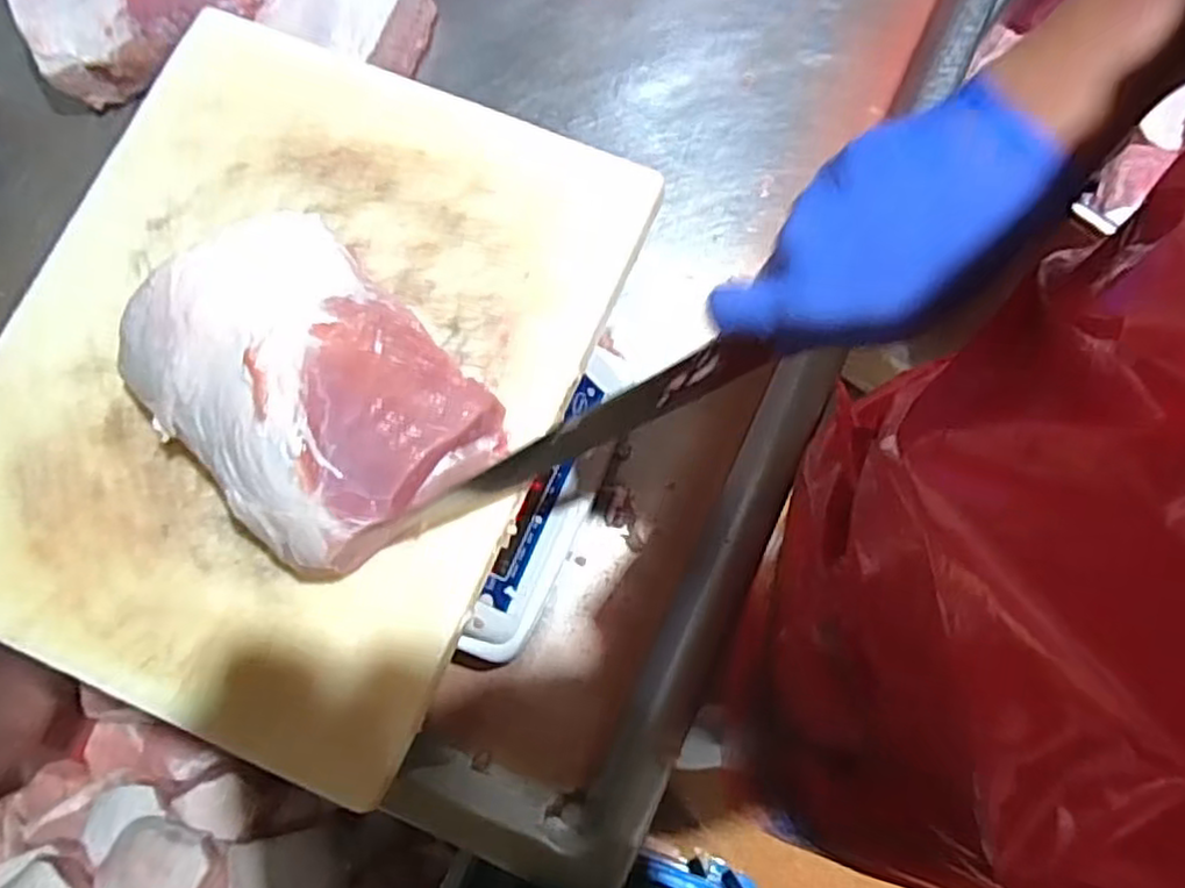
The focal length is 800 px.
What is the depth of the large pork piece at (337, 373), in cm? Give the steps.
Endpoints: (165, 260), (418, 513)
Physical size ≈ 17.9 cm
Size in pixels = √((418 − 165)² + (513 − 260)²) = 358 px
Depth = focal length × physical size ÷ size in pixels = 800 × 17.9 ÷ 358 = 40.0 cm
